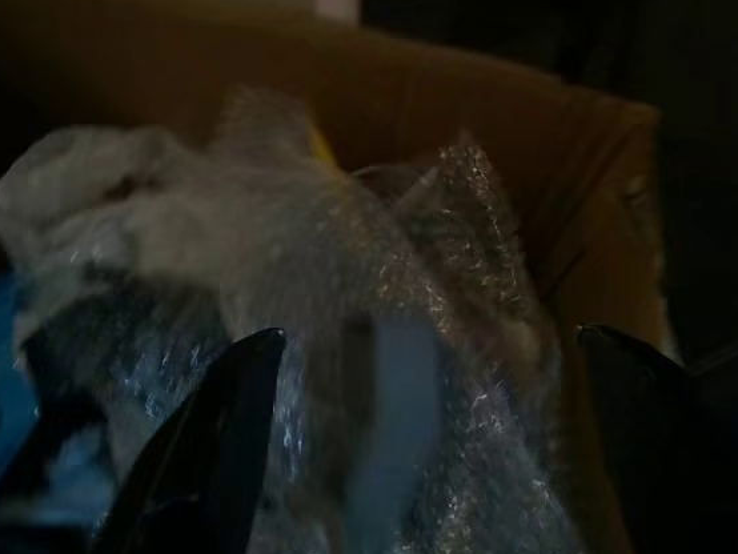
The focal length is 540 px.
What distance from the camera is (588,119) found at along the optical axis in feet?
0.999

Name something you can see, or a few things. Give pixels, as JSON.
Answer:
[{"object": "bubble wrap", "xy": [404, 354]}]

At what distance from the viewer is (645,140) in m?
0.290

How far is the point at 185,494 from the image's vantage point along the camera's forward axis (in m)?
0.071

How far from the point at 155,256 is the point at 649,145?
0.898ft

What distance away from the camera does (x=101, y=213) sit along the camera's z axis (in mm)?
336

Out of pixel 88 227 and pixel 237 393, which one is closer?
pixel 237 393

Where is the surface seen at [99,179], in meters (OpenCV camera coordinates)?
(-0.170, -0.062, 0.348)

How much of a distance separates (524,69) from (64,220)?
28.4 centimetres

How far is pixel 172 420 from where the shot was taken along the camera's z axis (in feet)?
0.266

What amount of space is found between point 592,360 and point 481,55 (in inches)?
9.66

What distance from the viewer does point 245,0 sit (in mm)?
311

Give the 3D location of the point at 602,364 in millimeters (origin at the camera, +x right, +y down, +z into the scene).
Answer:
(44, 16, 102)

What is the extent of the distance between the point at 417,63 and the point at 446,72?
1.7cm

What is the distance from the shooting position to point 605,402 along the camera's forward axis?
0.326 ft

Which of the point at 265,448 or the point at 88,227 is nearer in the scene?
the point at 265,448

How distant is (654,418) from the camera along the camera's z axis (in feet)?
0.266
